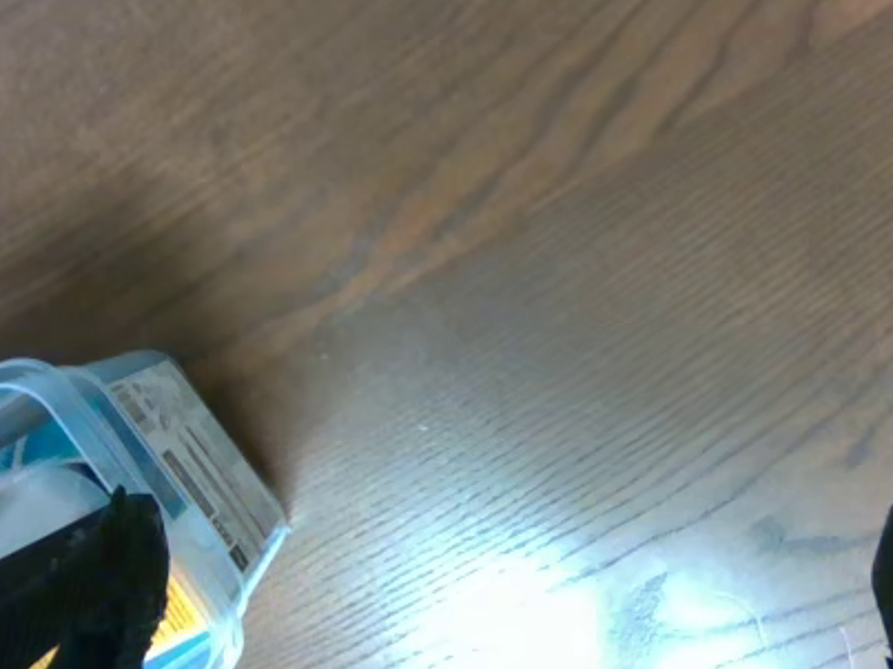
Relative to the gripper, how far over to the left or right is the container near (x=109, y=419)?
That's 15.3 cm to the left.
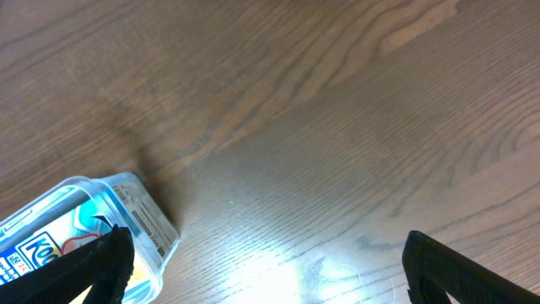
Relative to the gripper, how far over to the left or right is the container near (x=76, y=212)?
That's 21.5 cm to the left.
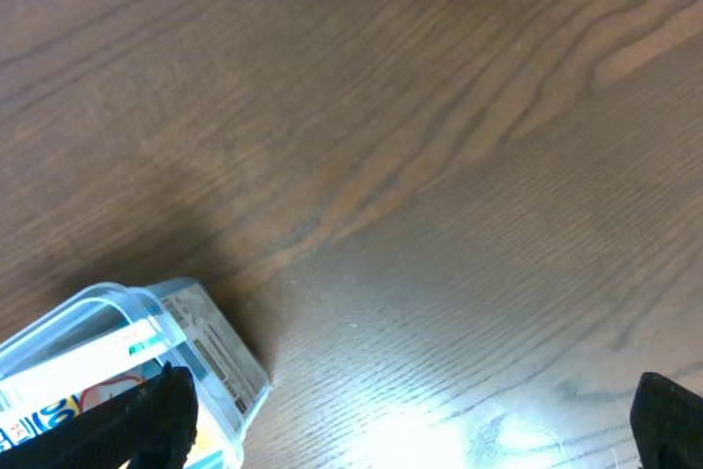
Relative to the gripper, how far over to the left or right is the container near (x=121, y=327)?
That's 18.1 cm to the left.
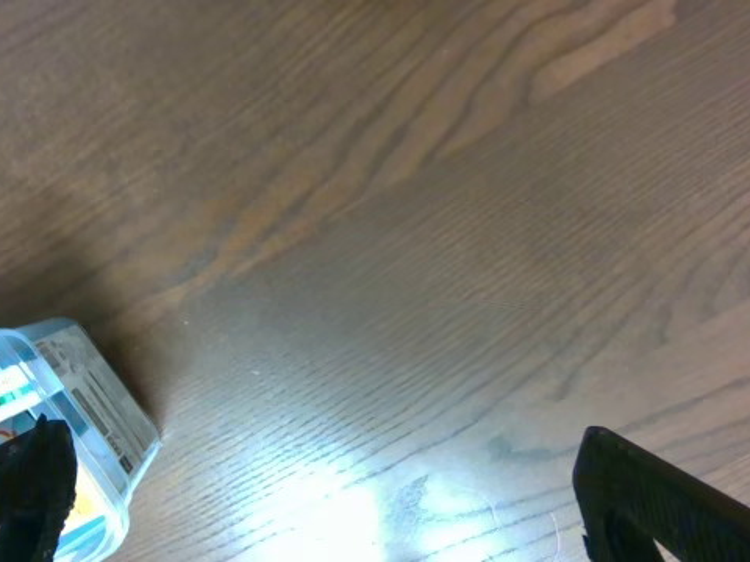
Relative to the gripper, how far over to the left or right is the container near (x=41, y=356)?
That's 15.1 cm to the left.
